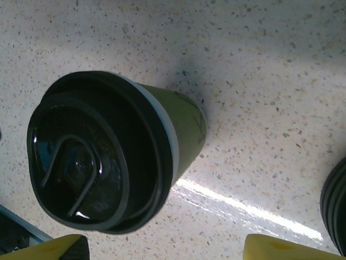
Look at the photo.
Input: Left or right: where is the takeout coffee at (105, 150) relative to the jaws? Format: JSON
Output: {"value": "left"}
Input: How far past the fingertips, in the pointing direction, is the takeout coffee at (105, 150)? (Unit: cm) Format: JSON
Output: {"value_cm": 3.3}
